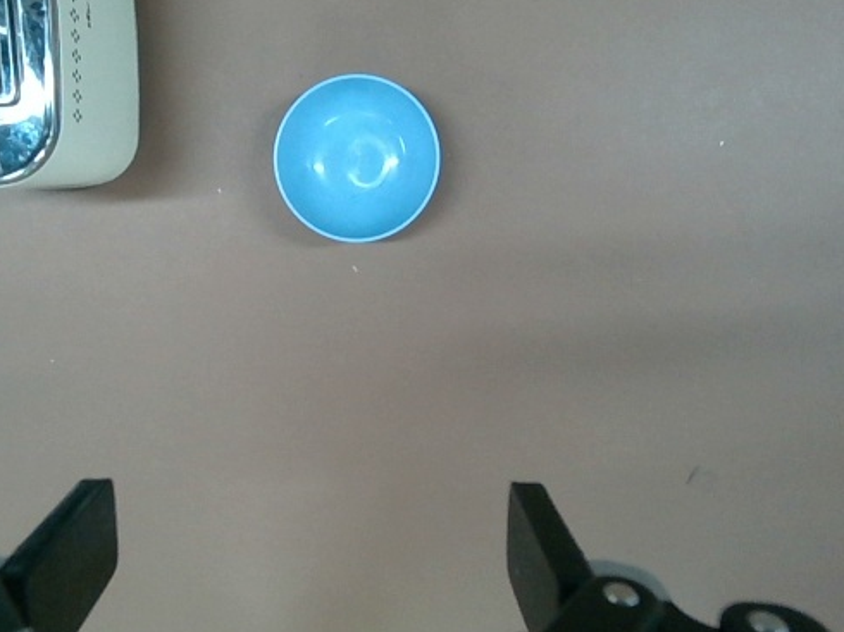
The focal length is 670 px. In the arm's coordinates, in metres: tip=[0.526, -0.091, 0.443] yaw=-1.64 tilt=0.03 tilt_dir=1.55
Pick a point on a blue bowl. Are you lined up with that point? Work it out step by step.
Blue bowl: pixel (357, 143)
Spot straight below the gripper: (357, 295)
Error right in the picture ≈ 0.004 m
Error up in the picture ≈ 0.134 m
Picture right, in the arm's axes = (cos(yaw), sin(yaw)) = (cos(-1.64), sin(-1.64)) = (-0.069, -0.998)
Picture up, in the arm's axes = (-sin(yaw), cos(yaw)) = (0.998, -0.069)
Move = error right × picture right + error up × picture up = 0.004 × (-0.069, -0.998) + 0.134 × (0.998, -0.069) = (0.133, -0.013) m
Target = tip + move = (0.526, -0.091) + (0.133, -0.013) = (0.659, -0.104) m
Distance to move = √(0.133² + (-0.013)²) = 0.134 m
Lined up (within 0.02 m)? 0.134 ≥ 0.02, so no
